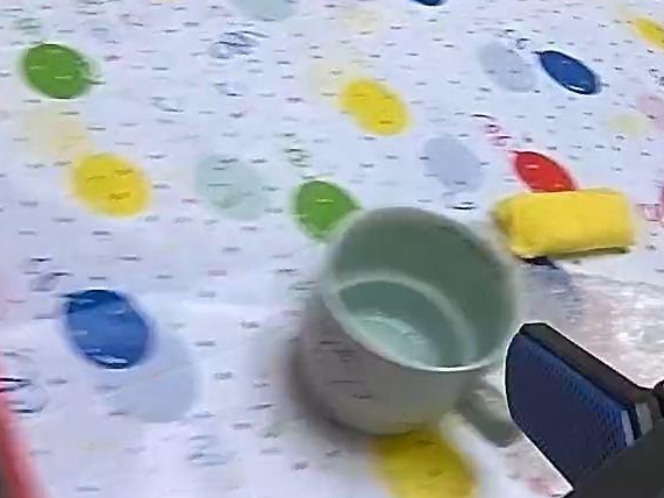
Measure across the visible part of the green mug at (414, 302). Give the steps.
Physical size ≈ 10.2 cm
Endpoints: (365, 436), (447, 215)
Size in the image = √((447 - 365)² + (436 - 215)²) = 236 px
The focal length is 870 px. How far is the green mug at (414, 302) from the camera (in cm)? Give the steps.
Depth = focal length · physical size / size in the image = 870 · 10.2 / 236 = 37.6 cm
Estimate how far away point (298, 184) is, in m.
0.474
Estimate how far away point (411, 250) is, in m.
0.379
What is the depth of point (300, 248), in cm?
44.1
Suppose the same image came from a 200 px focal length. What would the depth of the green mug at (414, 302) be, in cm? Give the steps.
Depth = focal length · physical size / size in the image = 200 · 10.2 / 236 = 8.6 cm
